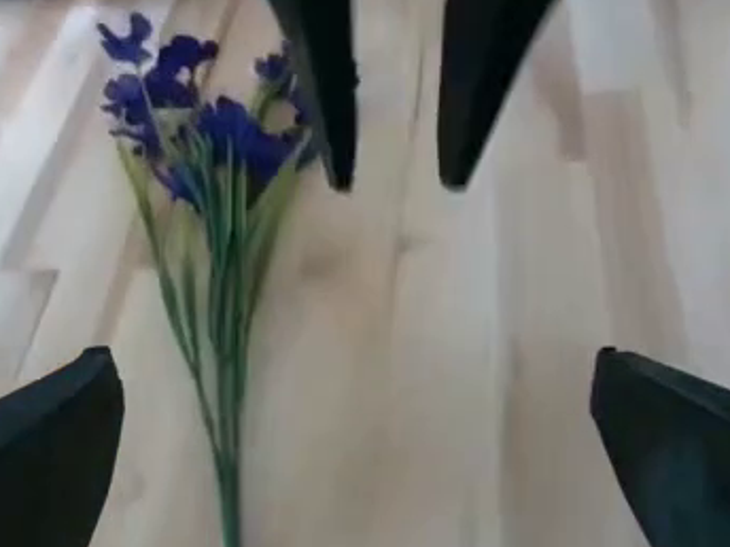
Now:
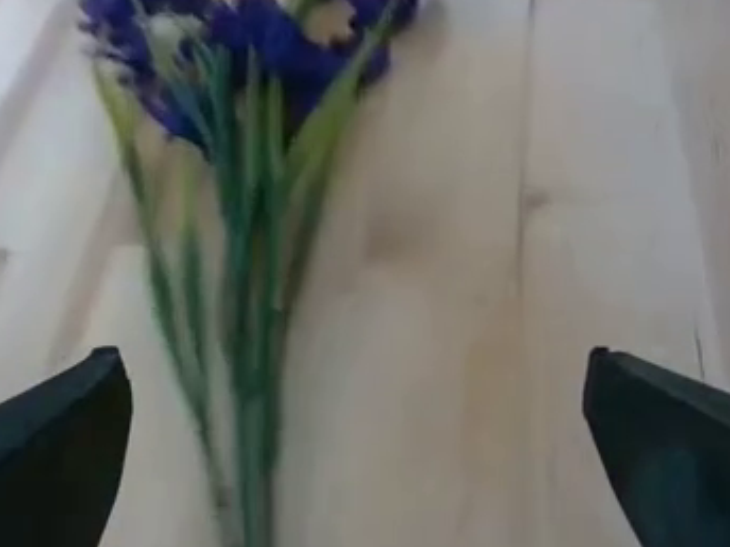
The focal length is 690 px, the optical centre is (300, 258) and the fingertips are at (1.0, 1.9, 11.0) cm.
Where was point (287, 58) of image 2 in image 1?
[251, 148]
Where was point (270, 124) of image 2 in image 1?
[239, 191]
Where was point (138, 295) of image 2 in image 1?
[155, 302]
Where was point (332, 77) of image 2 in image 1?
[281, 161]
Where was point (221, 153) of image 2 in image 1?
[208, 209]
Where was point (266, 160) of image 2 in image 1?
[237, 216]
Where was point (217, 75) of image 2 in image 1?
[204, 153]
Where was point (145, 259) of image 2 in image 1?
[157, 279]
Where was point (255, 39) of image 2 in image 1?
[231, 132]
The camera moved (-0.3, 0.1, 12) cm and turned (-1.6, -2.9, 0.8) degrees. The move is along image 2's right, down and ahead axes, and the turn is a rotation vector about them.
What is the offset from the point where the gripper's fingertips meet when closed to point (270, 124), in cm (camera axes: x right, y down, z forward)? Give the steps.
Same point in image 1: (239, 191)
Lens distortion: small
Without the rotation = (239, 191) rotated by (1.6, 2.9, -0.8) degrees = (273, 172)
Disparity in y = 172 - 124 = 48 px
Pixels from centre = 172 - 258 = -86 px
Depth = (focal length · move down - pixels from centre · move ahead) / disparity = (690 · 0.1 - (-86) · 12) / 48 = (69 - (-1032)) / 48 = 1101 / 48 = 22.9 cm
Right of the camera = (x - centre x) · depth / focal length = (270 - 300) · 22.9 / 690 = -1.0 cm
Down from the camera = (y - centre y) · depth / focal length = (124 - 258) · 22.9 / 690 = -4.4 cm
Offset = (right, down, depth) - fingertips = (-1.0, -4.4, 22.9) - (1.0, 1.9, 11.0) = (-2.0, -6.3, 11.9) cm
If I closed now, would that point be between the fingertips? no
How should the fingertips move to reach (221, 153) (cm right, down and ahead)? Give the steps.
Same point in image 1: (208, 209)
Lens distortion: small
Without the rotation = (208, 209) rotated by (1.6, 2.9, -0.8) degrees = (242, 191)
Disparity in y = 191 - 153 = 38 px
Pixels from centre = 191 - 258 = -67 px
Depth = (focal length · move down - pixels from centre · move ahead) / disparity = (690 · 0.1 - (-67) · 12) / 38 = (69 - (-804)) / 38 = 873 / 38 = 23.0 cm
Right of the camera = (x - centre x) · depth / focal length = (221 - 300) · 23.0 / 690 = -2.6 cm
Down from the camera = (y - centre y) · depth / focal length = (153 - 258) · 23.0 / 690 = -3.5 cm
Offset = (right, down, depth) - fingertips = (-2.6, -3.5, 23.0) - (1.0, 1.9, 11.0) = (-3.6, -5.4, 12.0) cm
If I closed now, would that point be between the fingertips? no
